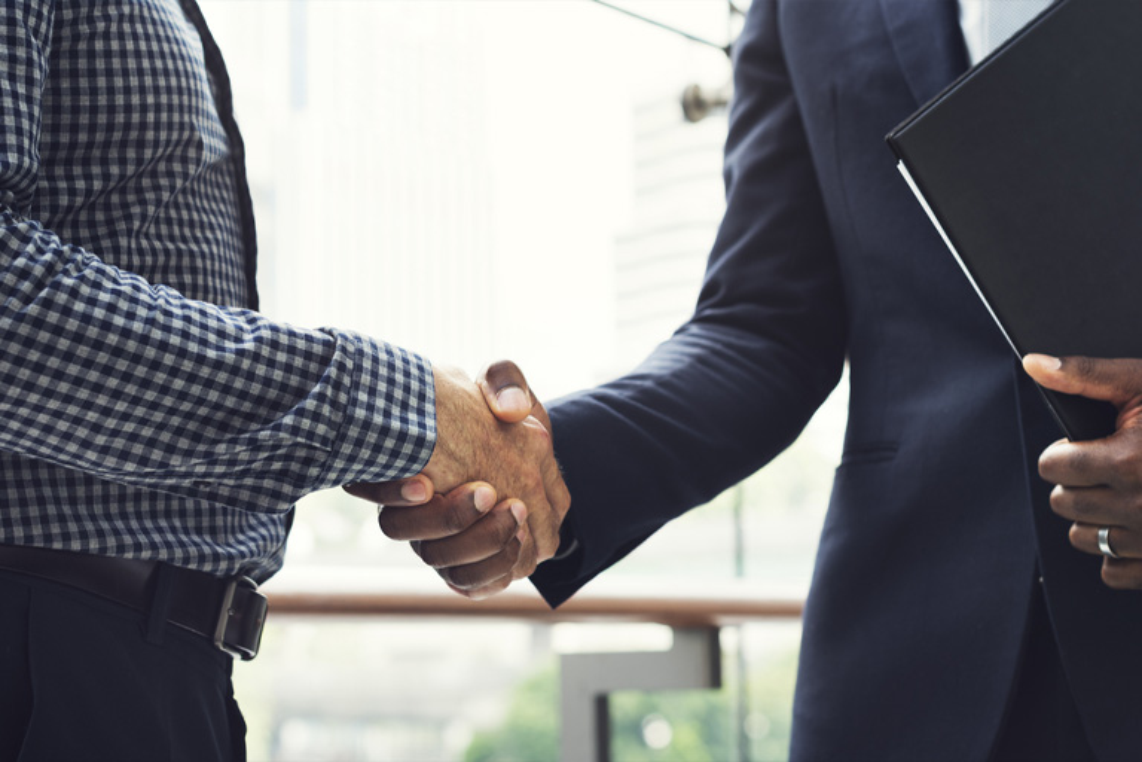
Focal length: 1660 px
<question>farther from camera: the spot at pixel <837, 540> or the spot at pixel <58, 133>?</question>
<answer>The spot at pixel <837, 540></answer>
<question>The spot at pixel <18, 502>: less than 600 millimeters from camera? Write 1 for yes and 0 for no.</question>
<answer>0</answer>
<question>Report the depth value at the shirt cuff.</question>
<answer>About 1088 millimeters</answer>
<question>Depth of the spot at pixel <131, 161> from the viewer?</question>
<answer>About 1111 millimeters</answer>
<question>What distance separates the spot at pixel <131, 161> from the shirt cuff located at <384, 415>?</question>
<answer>About 242 millimeters</answer>
